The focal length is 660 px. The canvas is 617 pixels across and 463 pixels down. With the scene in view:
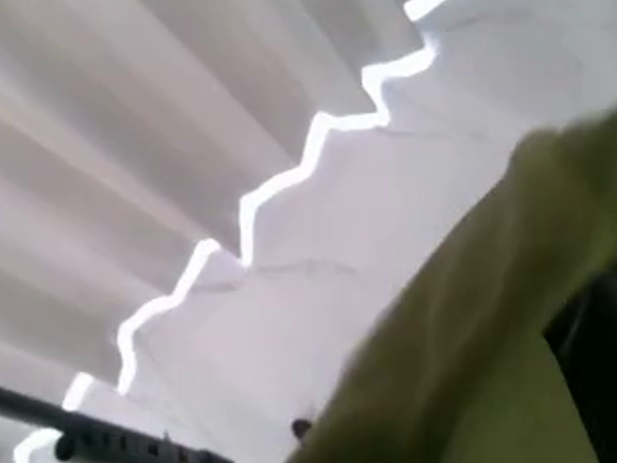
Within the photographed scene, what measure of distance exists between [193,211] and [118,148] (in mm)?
251

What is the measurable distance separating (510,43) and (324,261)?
23.10 inches

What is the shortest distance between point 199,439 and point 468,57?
0.973 meters

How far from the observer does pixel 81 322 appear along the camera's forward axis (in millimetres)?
1346

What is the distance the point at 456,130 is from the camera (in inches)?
54.21

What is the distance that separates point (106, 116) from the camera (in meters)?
1.101

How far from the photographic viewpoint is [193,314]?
1452 mm

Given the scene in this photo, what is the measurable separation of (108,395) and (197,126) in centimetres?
65.8

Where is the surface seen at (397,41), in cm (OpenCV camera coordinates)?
(18.6, -41.1, 144.5)

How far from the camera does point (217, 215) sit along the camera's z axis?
4.632 feet

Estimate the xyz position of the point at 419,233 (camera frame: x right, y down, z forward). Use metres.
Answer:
(0.208, 0.003, 1.316)

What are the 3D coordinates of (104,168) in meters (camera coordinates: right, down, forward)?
(-0.376, -0.116, 1.155)

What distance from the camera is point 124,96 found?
43.58 inches

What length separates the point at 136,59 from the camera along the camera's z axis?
1.081 meters

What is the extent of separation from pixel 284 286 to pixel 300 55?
1.556 feet

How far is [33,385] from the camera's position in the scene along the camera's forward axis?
129.1 cm

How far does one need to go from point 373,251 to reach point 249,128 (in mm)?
352

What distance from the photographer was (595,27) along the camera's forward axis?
134.3 centimetres

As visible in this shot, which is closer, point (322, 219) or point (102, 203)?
point (102, 203)

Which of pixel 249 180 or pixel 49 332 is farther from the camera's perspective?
pixel 249 180
